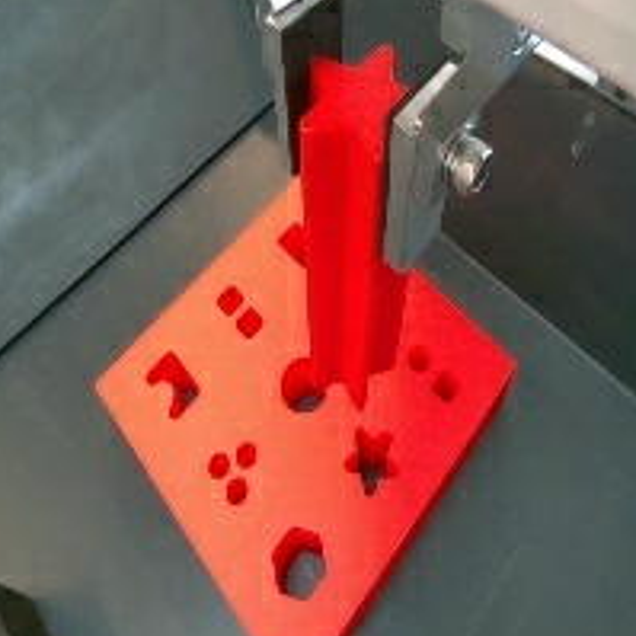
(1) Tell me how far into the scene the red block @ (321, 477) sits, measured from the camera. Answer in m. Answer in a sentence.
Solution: From the lens, the red block @ (321, 477) is about 0.344 meters away.
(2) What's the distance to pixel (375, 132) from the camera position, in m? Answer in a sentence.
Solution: The camera is separated from pixel (375, 132) by 0.121 meters.
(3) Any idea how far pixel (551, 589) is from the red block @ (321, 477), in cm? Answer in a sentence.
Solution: Pixel (551, 589) and the red block @ (321, 477) are 17.2 centimeters apart.
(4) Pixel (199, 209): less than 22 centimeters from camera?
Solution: No.
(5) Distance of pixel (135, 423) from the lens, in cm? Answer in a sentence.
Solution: Measured from the camera, pixel (135, 423) is 37.3 centimeters away.
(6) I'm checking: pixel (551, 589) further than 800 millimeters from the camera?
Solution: No.
